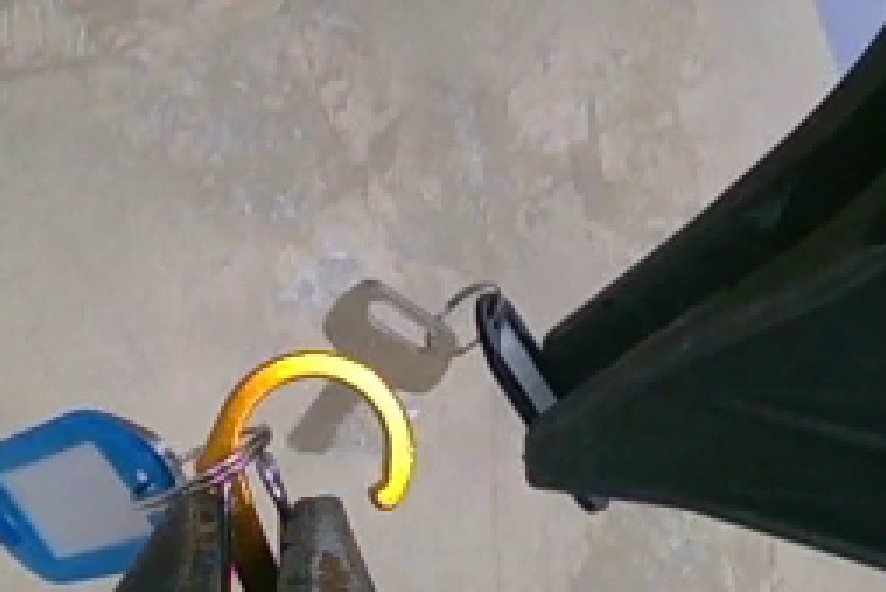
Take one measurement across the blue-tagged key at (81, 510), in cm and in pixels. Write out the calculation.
Actual span ≈ 2.1 cm
Opposite edges: (53, 418), (102, 575)
Apparent span = √((102 - 53)² + (575 - 418)²) = 164 px
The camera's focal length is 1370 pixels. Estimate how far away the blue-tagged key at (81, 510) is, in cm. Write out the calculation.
Distance = focal length × actual span / apparent span = 1370 × 2.1 / 164 = 17.5 cm
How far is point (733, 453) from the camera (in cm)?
22.7
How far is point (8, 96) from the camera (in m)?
0.304
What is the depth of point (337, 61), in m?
0.381
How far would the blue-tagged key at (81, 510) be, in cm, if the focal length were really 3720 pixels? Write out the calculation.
Distance = focal length × actual span / apparent span = 3720 × 2.1 / 164 = 47.6 cm
